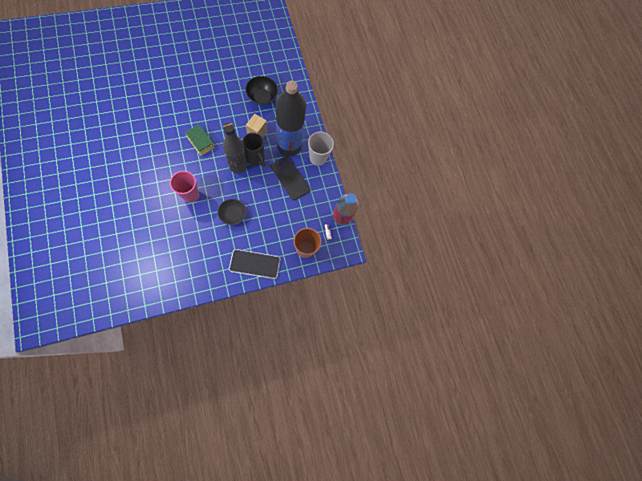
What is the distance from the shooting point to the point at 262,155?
3.976 feet

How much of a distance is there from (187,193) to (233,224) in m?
0.16

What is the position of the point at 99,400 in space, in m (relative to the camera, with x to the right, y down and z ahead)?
(-0.998, 0.723, 1.657)

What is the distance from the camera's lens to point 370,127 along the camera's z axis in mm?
2182

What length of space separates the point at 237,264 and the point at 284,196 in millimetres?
272

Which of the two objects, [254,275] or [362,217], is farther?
[362,217]

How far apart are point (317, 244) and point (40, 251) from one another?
2.722ft

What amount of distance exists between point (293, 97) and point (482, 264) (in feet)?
4.93

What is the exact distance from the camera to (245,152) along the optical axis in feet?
3.90

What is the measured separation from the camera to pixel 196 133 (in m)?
1.22

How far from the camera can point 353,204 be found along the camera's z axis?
3.590ft

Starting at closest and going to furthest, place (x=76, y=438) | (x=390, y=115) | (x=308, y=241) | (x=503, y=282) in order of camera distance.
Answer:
(x=308, y=241) → (x=76, y=438) → (x=503, y=282) → (x=390, y=115)

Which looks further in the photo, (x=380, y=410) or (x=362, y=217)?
(x=362, y=217)

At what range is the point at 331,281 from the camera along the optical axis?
1.91 m

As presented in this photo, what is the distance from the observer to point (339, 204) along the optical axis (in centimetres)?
111.1

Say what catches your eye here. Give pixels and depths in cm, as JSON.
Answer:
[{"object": "block", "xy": [257, 126], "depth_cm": 120.7}, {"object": "bottle", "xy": [290, 120], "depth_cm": 106.2}, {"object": "sponge", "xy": [200, 139], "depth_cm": 121.4}, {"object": "cup", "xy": [184, 185], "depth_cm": 117.3}]

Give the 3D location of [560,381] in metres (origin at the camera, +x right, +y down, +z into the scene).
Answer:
(1.238, 0.732, 1.898)

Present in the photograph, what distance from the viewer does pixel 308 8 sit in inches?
93.34
